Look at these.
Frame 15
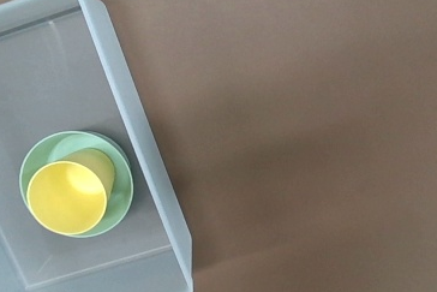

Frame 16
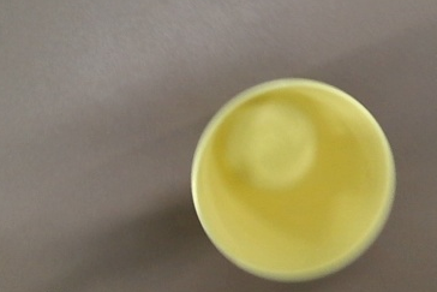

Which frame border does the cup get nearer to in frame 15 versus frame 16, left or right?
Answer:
Left.
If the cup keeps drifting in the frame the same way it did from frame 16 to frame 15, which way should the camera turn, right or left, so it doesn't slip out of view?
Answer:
Left.
